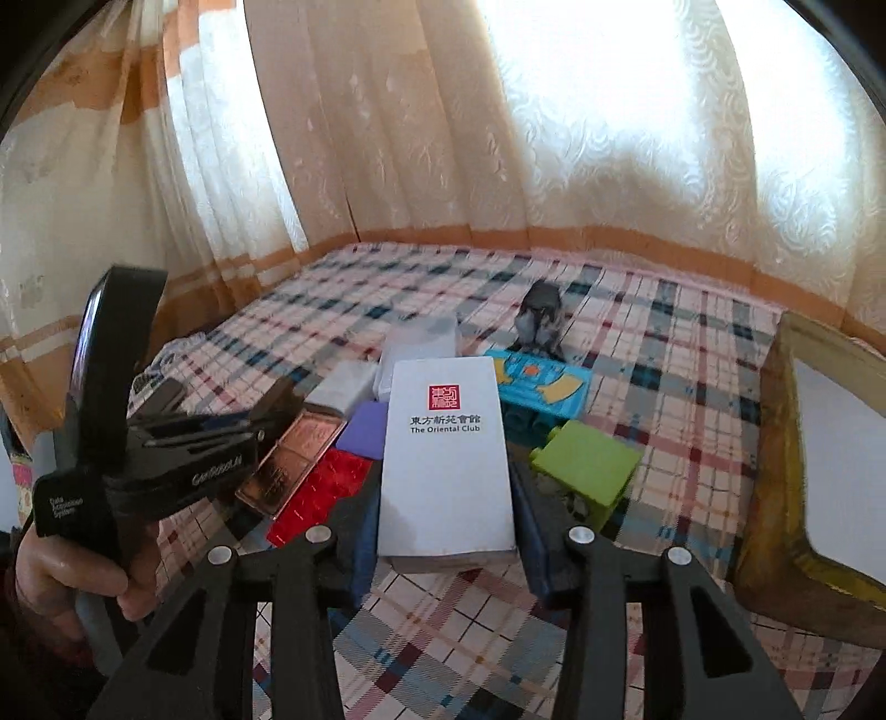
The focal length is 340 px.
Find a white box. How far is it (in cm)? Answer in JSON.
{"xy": [447, 513], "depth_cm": 9.6}
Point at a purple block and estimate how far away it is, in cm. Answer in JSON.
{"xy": [361, 438], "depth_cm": 17.8}
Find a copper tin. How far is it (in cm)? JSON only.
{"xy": [293, 456], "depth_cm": 17.6}
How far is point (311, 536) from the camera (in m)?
0.07
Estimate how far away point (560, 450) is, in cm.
13.7
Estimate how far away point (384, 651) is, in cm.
10.6
